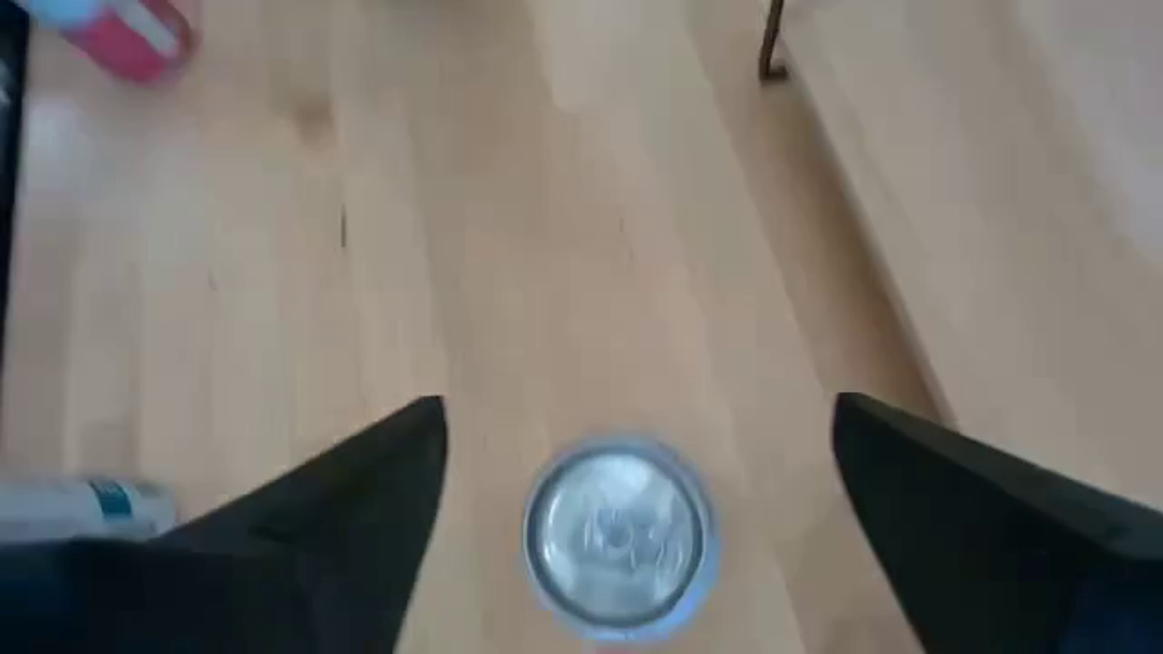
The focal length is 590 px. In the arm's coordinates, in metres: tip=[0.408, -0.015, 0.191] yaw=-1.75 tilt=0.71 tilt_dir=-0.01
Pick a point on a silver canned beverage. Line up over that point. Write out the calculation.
Silver canned beverage: pixel (620, 535)
Going straight down, the gripper lands at: (653, 471)
Gap right in the image ≈ -0.010 m
Gap up in the image ≈ -0.018 m
Image right, in the arm's axes = (cos(yaw), sin(yaw)) = (cos(-1.75), sin(-1.75)) = (-0.178, -0.984)
Image up, in the arm's axes = (-sin(yaw), cos(yaw)) = (0.984, -0.178)
Move = gap right * image right + gap up * image up = -0.010 * (-0.178, -0.984) + (-0.018) * (0.984, -0.178) = (-0.016, 0.013) m
New position = tip + move = (0.408, -0.015) + (-0.016, 0.013) = (0.392, -0.002) m
Length of the move = sqrt((-0.016)^2 + 0.013^2) = 0.021 m
Lined up before the move (within 0.02 m)? 0.021 >= 0.02, so no
